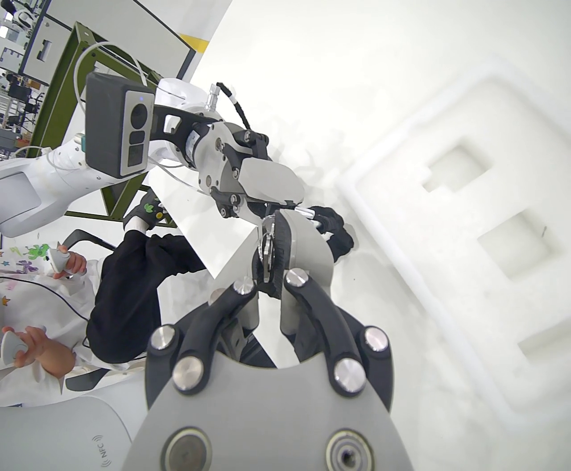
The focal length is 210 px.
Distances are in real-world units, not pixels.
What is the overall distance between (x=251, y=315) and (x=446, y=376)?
27.8cm

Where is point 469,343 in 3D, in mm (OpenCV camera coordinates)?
(181, 114, 186)

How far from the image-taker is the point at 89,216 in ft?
3.124

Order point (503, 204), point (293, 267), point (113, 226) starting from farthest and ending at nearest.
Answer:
point (113, 226) > point (503, 204) > point (293, 267)

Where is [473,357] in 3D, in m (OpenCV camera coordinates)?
(0.183, 0.125, 0.183)

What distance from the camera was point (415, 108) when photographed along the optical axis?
256 mm

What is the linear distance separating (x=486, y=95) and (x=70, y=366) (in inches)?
41.57

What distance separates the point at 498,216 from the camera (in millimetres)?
187

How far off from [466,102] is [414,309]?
9.07 inches

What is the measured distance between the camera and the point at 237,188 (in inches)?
8.17

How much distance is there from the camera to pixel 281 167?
0.619 feet

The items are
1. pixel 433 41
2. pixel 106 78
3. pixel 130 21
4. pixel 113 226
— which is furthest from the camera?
pixel 113 226

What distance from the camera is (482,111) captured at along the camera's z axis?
0.194m

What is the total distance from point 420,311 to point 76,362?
37.29 inches

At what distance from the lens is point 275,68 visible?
0.374 meters

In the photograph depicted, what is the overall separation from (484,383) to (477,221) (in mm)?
153

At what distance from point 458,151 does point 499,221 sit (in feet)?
0.258

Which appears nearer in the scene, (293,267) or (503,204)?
(293,267)

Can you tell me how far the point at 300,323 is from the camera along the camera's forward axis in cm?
8.2

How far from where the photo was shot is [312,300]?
0.076 metres

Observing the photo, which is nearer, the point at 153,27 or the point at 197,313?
the point at 197,313

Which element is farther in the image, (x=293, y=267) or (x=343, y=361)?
(x=293, y=267)

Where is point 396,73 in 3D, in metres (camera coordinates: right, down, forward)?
(0.154, -0.200, 0.270)
